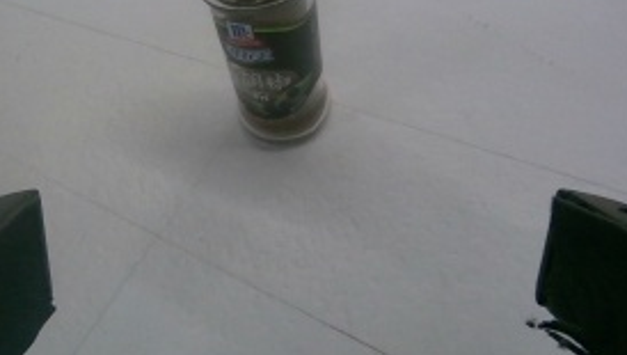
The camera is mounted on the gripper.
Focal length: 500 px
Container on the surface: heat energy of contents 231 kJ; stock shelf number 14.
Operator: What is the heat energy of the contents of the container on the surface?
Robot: The heat energy of its contents is 231 kJ.
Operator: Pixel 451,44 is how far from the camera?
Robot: ~24.6 cm
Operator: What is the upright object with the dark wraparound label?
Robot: It looks like a small jar of spice or dried herbs.
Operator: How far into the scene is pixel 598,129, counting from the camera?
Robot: ~21.4 cm
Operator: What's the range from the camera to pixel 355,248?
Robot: ~19.3 cm
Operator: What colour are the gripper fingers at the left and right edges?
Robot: Black or very dark
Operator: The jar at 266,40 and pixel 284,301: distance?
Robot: ~9.3 cm
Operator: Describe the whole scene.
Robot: A single labelled container stands near the top of a pale surface marked with thin, faint lines. Two gripper fingers reach in from the left and right edges, with nothing held between them.
